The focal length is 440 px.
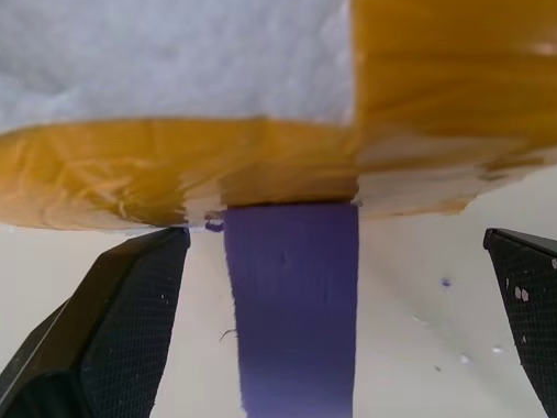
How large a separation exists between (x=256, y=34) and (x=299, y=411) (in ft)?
0.262

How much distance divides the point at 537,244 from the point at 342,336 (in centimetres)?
4.3

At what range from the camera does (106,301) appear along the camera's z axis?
0.069m

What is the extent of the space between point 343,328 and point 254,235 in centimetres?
2.3

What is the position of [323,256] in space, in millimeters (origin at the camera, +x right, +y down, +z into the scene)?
(8, 8, 76)

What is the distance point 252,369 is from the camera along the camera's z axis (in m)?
0.080

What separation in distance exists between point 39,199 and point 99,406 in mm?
32

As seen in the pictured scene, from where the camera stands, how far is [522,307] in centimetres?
8.7

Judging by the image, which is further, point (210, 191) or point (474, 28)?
point (210, 191)

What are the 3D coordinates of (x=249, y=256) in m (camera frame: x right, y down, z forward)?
(-0.005, 0.008, 0.076)

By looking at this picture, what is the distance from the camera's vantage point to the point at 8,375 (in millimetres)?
54

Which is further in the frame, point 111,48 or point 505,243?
point 505,243

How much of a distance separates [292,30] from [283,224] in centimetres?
3.5

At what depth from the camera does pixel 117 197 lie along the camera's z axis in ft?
0.218

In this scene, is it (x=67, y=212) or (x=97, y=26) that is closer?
(x=97, y=26)

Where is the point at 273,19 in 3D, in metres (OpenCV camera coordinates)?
(-0.001, -0.021, 0.047)

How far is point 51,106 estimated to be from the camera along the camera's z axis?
5.0 centimetres

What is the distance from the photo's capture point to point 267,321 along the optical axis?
0.258 ft

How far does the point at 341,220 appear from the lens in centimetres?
7.3

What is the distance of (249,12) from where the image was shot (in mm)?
47
